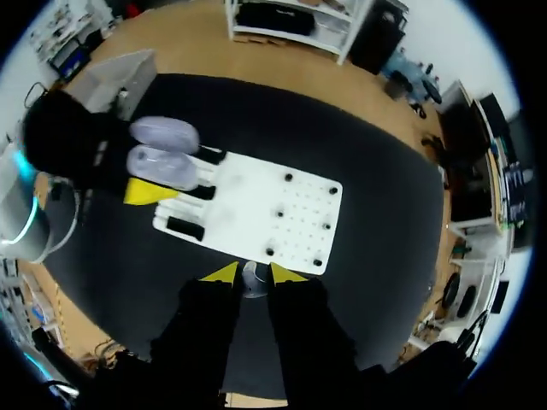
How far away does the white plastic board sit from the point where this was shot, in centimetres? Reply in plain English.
28.1 cm from the camera.

